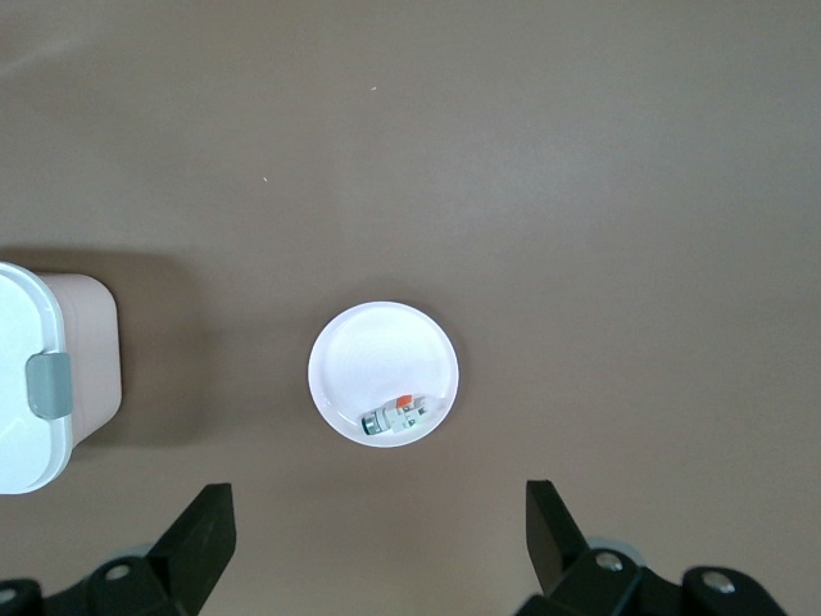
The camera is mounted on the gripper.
Left/right direction to push the small white switch to the white lidded box near (x=40, y=385): left.
The side of the image the white lidded box near (x=40, y=385) must move toward to reach the pink plate near (x=382, y=359) is the right.
